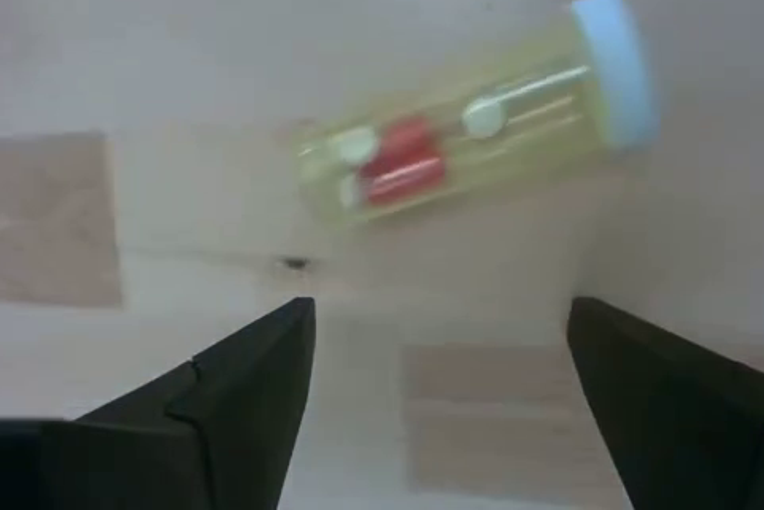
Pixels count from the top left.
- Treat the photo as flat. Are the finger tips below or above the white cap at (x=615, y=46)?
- The finger tips appear below the white cap at (x=615, y=46) in the photo.
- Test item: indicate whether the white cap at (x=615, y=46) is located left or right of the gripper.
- Right for the white cap at (x=615, y=46).
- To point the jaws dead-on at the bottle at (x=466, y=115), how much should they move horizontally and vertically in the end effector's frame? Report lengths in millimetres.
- Go 5 mm to the right and 39 mm up.
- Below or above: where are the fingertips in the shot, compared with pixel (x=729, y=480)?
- In the shot, the fingertips are above pixel (x=729, y=480).
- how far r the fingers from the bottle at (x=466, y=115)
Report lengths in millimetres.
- Distance is 42 mm.
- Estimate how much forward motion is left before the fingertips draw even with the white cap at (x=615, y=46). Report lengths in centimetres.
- Something like 1.1 cm.
